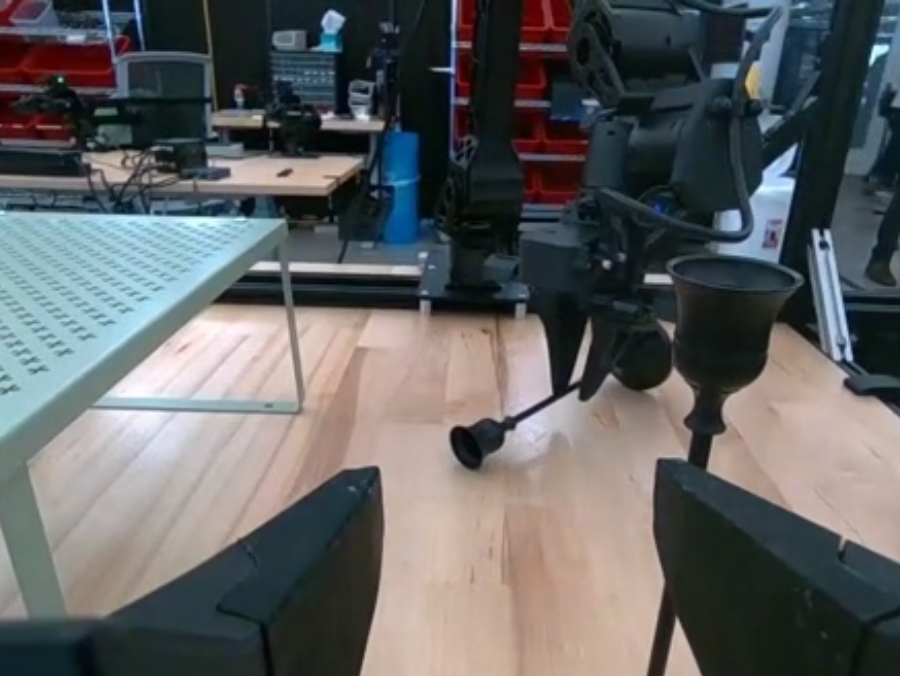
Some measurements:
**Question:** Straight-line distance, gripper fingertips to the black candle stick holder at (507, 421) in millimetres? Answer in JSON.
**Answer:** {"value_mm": 354}

